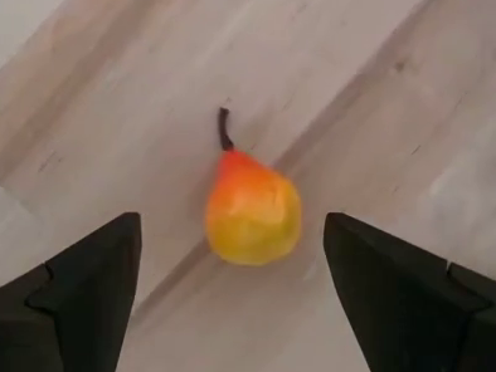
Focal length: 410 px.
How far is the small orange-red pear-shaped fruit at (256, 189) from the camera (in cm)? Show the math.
Real span ≈ 2.4 cm
Endpoints: (214, 184), (297, 195)
Span in pixels = √((297 − 214)² + (195 − 184)²) = 84 px
Depth = focal length × real span / span in pixels = 410 × 2.4 / 84 = 11.7 cm
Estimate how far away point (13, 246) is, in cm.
14.3
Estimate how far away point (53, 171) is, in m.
0.143
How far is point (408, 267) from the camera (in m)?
0.072
